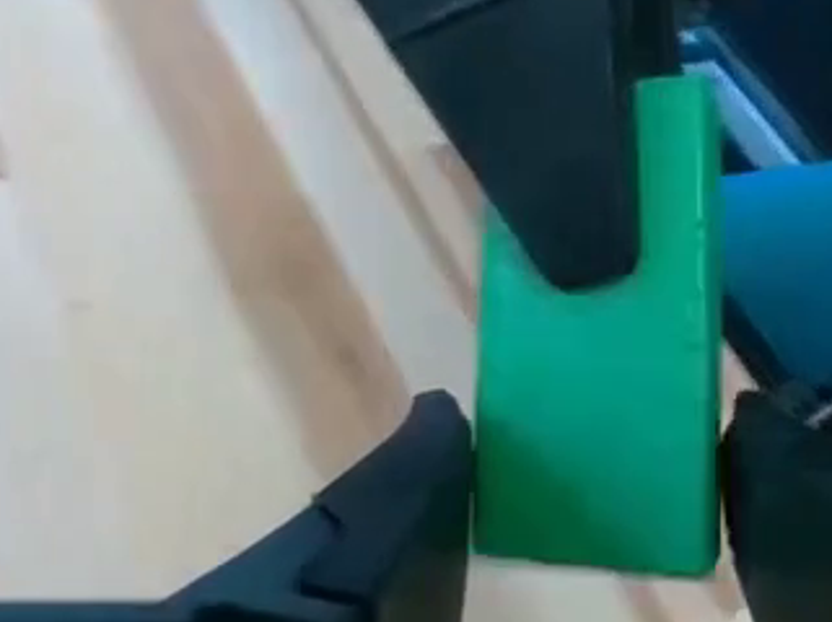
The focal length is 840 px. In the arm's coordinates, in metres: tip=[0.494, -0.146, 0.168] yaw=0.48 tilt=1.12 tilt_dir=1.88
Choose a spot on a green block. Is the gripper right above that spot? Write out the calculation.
Green block: pixel (592, 498)
Going straight down, the gripper lands at: (593, 439)
Error right in the picture ≈ -0.003 m
Error up in the picture ≈ -0.012 m
Picture right, in the arm's axes = (cos(yaw), sin(yaw)) = (cos(0.48), sin(0.48)) = (0.887, 0.462)
Picture up, in the arm's axes = (-sin(yaw), cos(yaw)) = (-0.462, 0.887)
Move = error right × picture right + error up × picture up = -0.003 × (0.887, 0.462) + (-0.012) × (-0.462, 0.887) = (0.003, -0.012) m
Goal = tip + move = (0.494, -0.146) + (0.003, -0.012) = (0.497, -0.158) m
Length of the move = √(0.003² + (-0.012)²) = 0.012 m
Lined up (within 0.02 m)? 0.012 < 0.02, so yes
